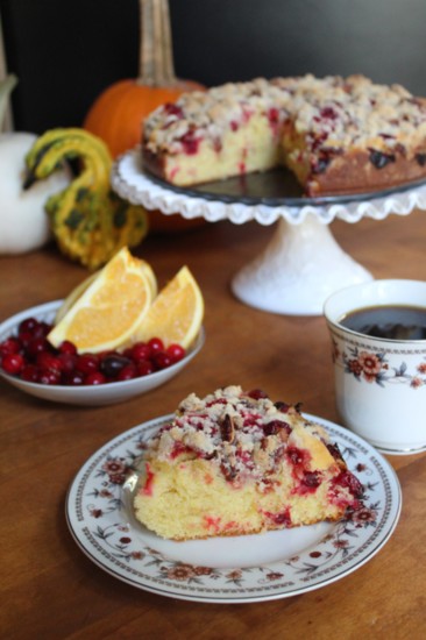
From where the picture was taken, the floral patterned plate is about 66.5cm away.
In the comparison between the spot at (384, 406) and the orange wedge at (107, 305), the closer to the camera is the spot at (384, 406).
From where the picture was taken, the spot at (38, 384) is about 80.7cm away.
The cake stand base appears at a camera distance of 99.4cm.
